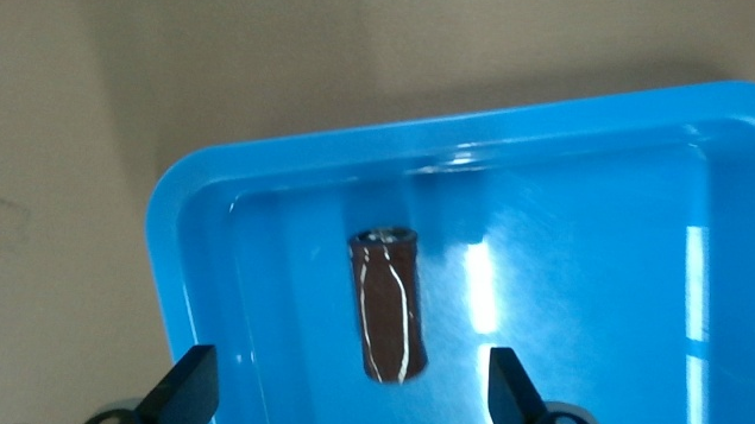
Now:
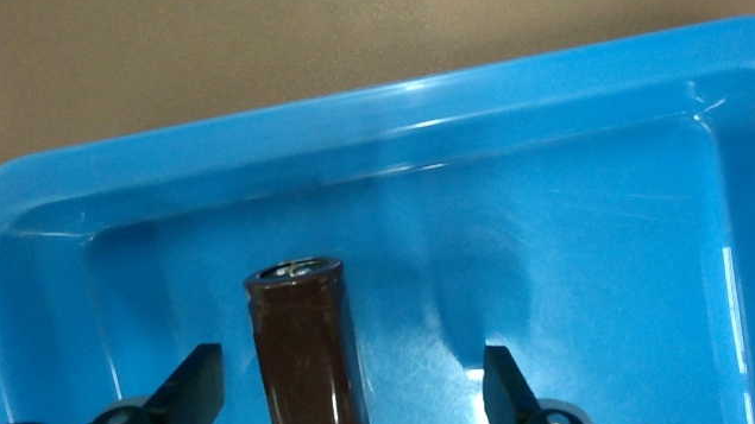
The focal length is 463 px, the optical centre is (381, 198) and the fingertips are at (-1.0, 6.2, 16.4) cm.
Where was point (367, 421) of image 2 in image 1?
[424, 344]
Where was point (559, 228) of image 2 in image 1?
[575, 217]
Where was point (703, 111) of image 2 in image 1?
[700, 140]
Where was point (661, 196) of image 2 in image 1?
[658, 201]
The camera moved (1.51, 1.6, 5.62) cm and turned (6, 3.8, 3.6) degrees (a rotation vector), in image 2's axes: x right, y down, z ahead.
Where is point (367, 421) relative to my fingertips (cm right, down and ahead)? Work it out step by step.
Same point in image 1: (424, 344)
Lens distortion: small
Without the rotation = (424, 344) rotated by (-6, -3.8, -3.6) degrees = (405, 396)
Disparity in x = 405 - 367 = 38 px
Pixels from centre = 405 - 381 = 24 px
Depth = (focal length · move right - pixels from centre · move ahead) / disparity = (463 · 1.51 - 24 · 5.62) / 38 = (699.13 - 134.88) / 38 = 564.25 / 38 = 14.8 cm
Right of the camera = (x - centre x) · depth / focal length = (367 - 381) · 14.8 / 463 = -0.4 cm
Down from the camera = (y - centre y) · depth / focal length = (421 - 198) · 14.8 / 463 = 7.1 cm
Offset = (right, down, depth) - fingertips = (-0.4, 7.1, 14.8) - (-1.0, 6.2, 16.4) = (0.6, 0.9, -1.6) cm
Would closing now pinch that exact spot? yes
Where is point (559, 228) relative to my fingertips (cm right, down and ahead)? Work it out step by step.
Same point in image 1: (575, 217)
Lens distortion: small
Without the rotation = (575, 217) rotated by (-6, -3.8, -3.6) degrees = (544, 254)
Disparity in y = 254 - 228 = 26 px
Pixels from centre = 254 - 198 = 56 px
Depth = (focal length · move down - pixels from centre · move ahead) / disparity = (463 · 1.6 - 56 · 5.62) / 26 = (740.8 - 314.72) / 26 = 426.08 / 26 = 16.4 cm
Right of the camera = (x - centre x) · depth / focal length = (559 - 381) · 16.4 / 463 = 6.3 cm
Down from the camera = (y - centre y) · depth / focal length = (228 - 198) · 16.4 / 463 = 1.1 cm
Offset = (right, down, depth) - fingertips = (6.3, 1.1, 16.4) - (-1.0, 6.2, 16.4) = (7.3, -5.1, 0.0) cm
Would closing now pinch that exact spot? no
